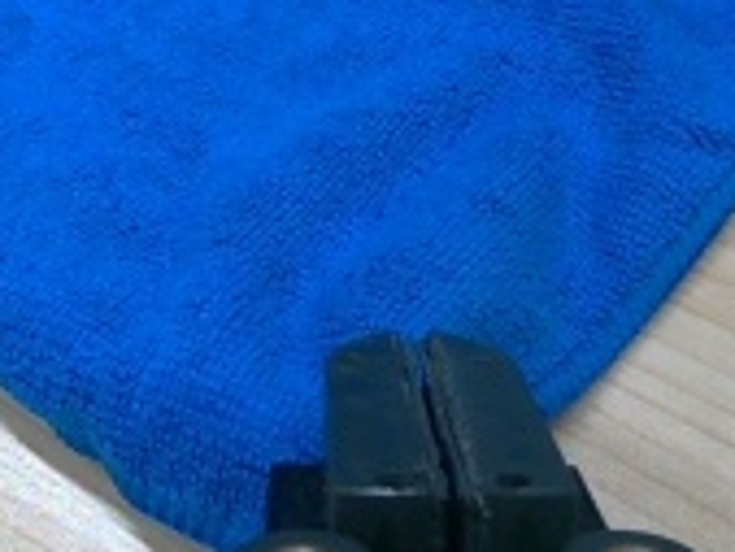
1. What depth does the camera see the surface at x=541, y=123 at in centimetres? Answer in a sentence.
The estimated depth of the surface at x=541, y=123 from the camera is 16.9 centimeters.
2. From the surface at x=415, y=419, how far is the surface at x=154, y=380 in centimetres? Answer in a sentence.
The surface at x=415, y=419 and the surface at x=154, y=380 sit about 4.9 centimeters from each other.
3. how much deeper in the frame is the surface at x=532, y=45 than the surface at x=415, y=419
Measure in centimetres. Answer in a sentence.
The difference in camera distance, the surface at x=532, y=45 minus the surface at x=415, y=419, is 9.2 centimeters.
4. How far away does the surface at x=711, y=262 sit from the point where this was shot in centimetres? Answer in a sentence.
In this image, the depth of the surface at x=711, y=262 is roughly 15.9 centimeters.
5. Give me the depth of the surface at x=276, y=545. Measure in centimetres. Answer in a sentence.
The distance from the camera to the surface at x=276, y=545 is 7.2 centimeters.
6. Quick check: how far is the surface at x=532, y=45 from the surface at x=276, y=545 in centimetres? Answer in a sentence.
Going straight from the surface at x=532, y=45 to the surface at x=276, y=545 covers 13.1 centimeters.
